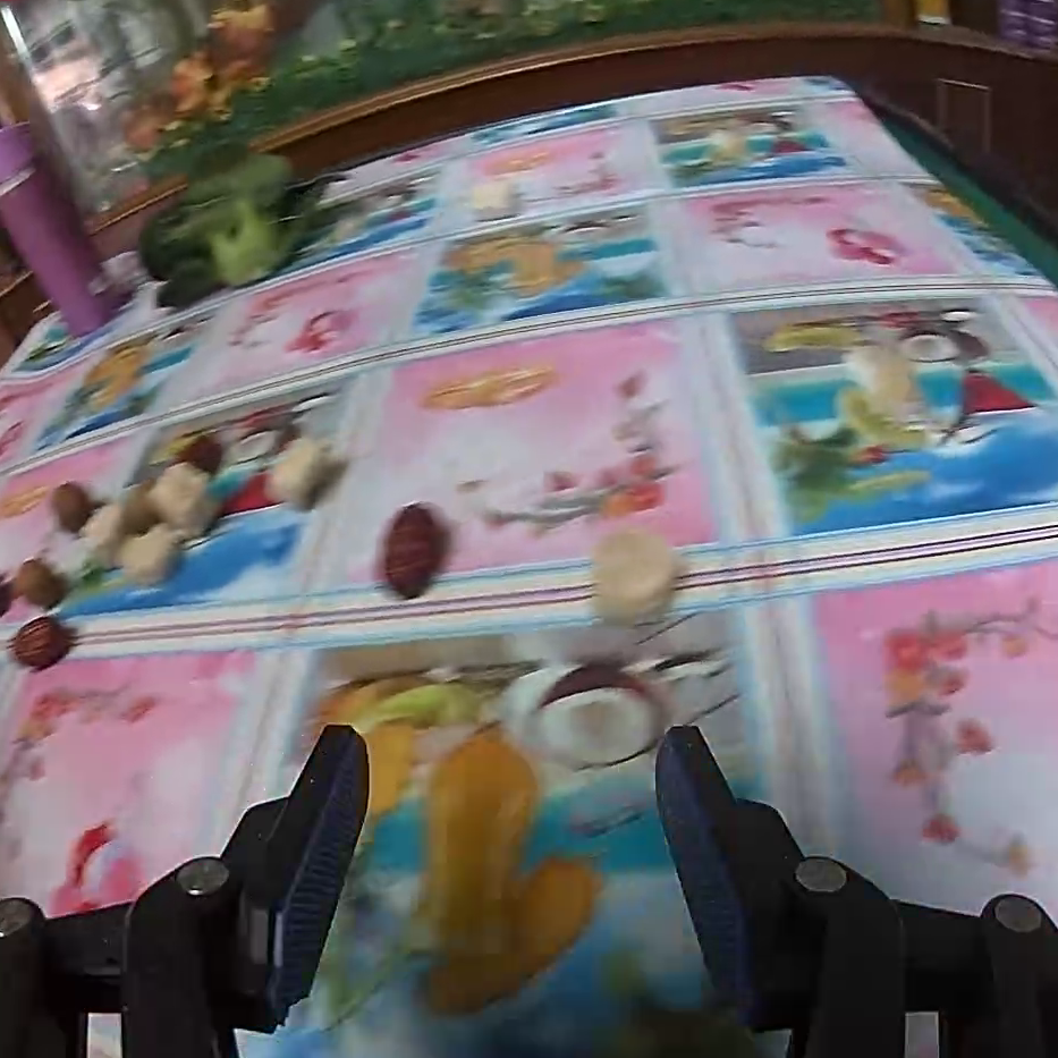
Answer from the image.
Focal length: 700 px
measured distance the fruit-print tablecloth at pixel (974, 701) to the dark red fruit at pixel (415, 548) - 6.4 in
the dark red fruit_width - 0.9 in
foreground pick, the dark red fruit vs the fruit-print tablecloth - the fruit-print tablecloth
